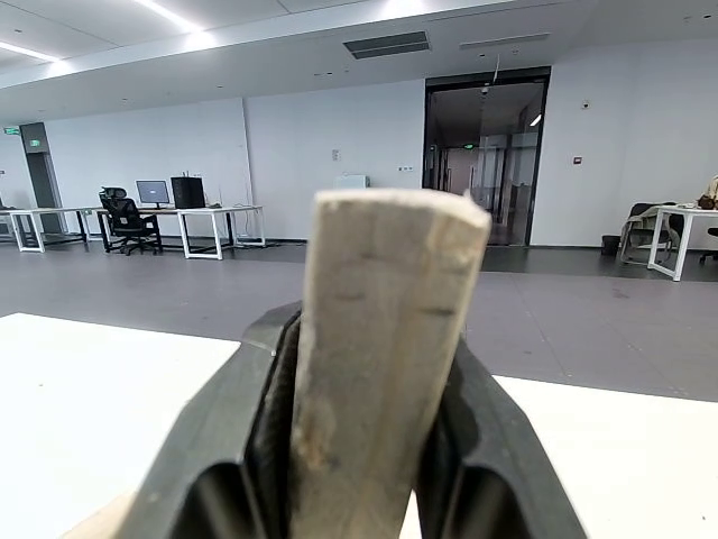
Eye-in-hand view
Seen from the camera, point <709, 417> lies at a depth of 31 centimeters.
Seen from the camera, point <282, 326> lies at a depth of 7 centimeters.
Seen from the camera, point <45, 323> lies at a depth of 54 centimeters.
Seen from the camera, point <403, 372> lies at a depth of 6 centimeters.
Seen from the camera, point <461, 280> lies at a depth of 6 centimeters.
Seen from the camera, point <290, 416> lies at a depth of 7 centimeters.
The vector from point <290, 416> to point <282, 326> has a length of 2 centimeters.
